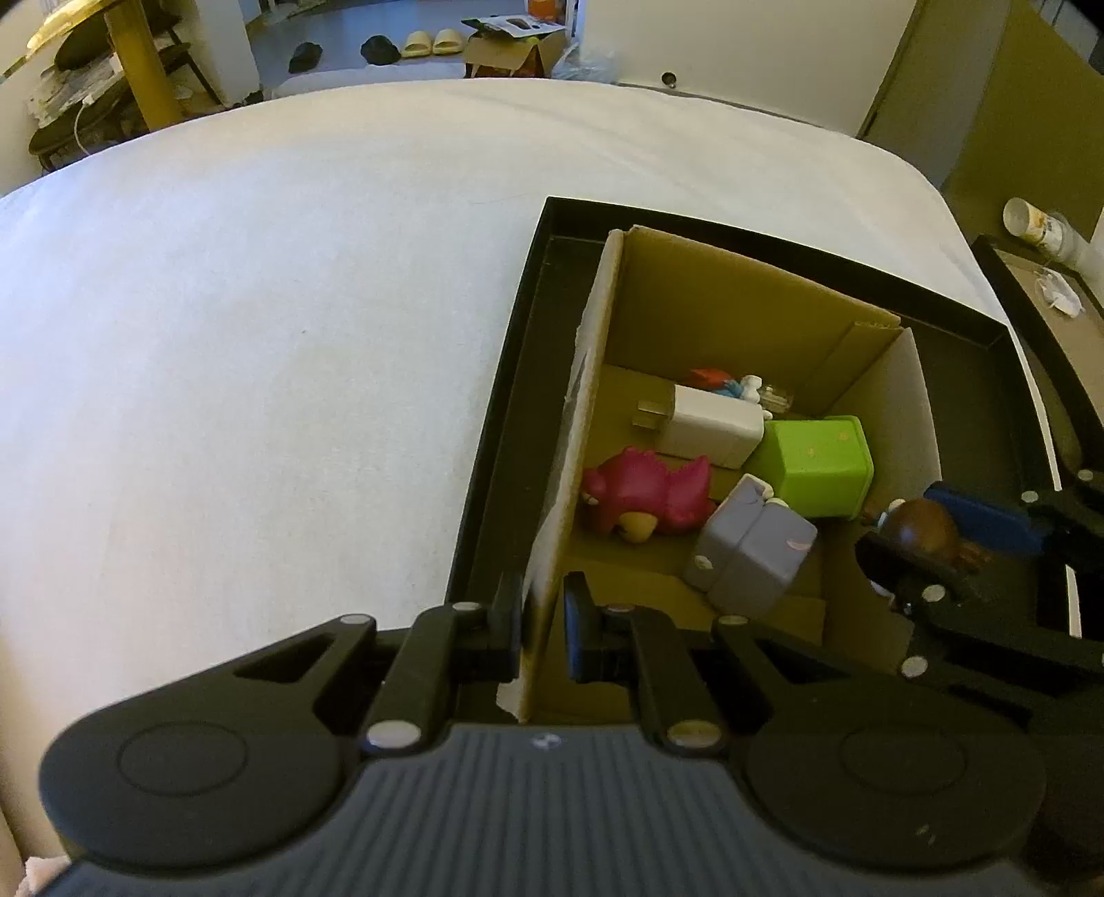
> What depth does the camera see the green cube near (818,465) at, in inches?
About 7.7 inches from the camera.
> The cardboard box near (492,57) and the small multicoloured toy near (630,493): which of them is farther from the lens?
It would be the cardboard box.
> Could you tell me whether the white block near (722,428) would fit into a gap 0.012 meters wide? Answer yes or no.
No
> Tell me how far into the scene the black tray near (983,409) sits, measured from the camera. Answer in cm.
Roughly 28.7 centimeters.
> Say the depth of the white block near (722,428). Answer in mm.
The white block near (722,428) sits about 214 millimeters away.
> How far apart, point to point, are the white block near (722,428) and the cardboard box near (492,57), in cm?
Just about 132.4 centimeters.
